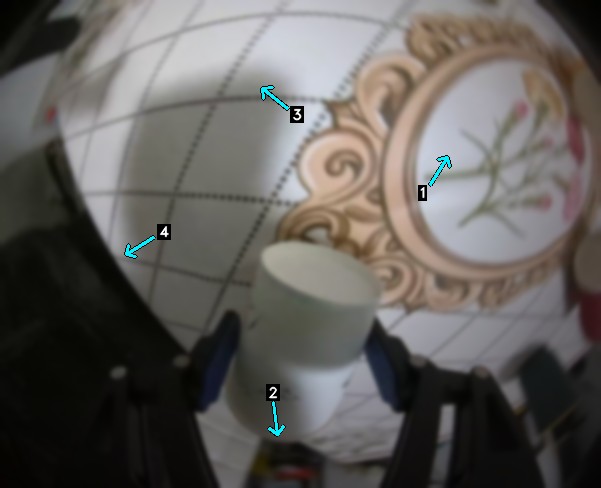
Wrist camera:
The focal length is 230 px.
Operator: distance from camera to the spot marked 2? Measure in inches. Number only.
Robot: 3.5
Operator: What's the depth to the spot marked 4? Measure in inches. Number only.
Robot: 4.7
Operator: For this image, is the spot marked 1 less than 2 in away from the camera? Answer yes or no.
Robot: No.
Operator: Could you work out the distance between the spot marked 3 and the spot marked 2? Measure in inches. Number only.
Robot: 6.2
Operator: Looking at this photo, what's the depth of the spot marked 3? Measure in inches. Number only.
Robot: 2.9
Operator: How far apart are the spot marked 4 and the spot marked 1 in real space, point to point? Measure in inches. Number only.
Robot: 7.2
